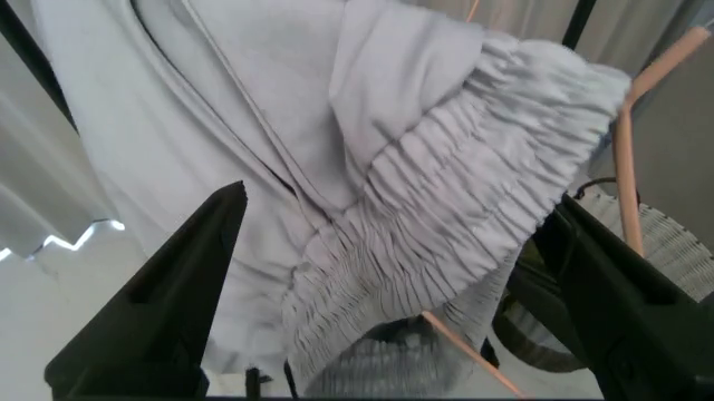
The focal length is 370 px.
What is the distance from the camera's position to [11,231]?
1.343 meters

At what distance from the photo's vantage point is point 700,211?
4.106 feet

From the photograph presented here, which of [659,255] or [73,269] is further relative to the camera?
[73,269]

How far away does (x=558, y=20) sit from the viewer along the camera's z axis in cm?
130.7

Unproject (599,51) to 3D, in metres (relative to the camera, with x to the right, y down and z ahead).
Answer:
(1.014, -0.632, 1.480)

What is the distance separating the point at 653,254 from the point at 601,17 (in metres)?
0.958

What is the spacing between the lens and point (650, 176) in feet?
4.586

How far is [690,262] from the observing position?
2.818ft

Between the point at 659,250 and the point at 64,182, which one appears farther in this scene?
the point at 64,182

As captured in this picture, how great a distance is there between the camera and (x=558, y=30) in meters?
1.326

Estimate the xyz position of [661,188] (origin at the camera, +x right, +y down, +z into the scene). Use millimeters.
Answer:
(1171, -57, 1367)

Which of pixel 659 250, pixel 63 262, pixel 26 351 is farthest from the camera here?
pixel 63 262

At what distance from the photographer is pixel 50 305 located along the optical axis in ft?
4.245

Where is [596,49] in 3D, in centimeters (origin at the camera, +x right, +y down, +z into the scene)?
(99.3, -63.7, 146.9)

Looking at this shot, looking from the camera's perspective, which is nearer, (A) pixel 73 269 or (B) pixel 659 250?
(B) pixel 659 250

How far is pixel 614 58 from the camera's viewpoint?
1.528 meters

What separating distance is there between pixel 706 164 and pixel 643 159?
20.9 cm

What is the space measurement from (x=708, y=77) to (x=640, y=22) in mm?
399

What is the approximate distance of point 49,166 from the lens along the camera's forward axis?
1.274 meters

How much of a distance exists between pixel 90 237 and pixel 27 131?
0.498 metres

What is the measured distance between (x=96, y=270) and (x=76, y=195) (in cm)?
30.5

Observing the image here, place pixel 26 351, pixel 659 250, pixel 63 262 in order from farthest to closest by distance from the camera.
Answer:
pixel 63 262
pixel 26 351
pixel 659 250

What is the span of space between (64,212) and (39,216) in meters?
0.075
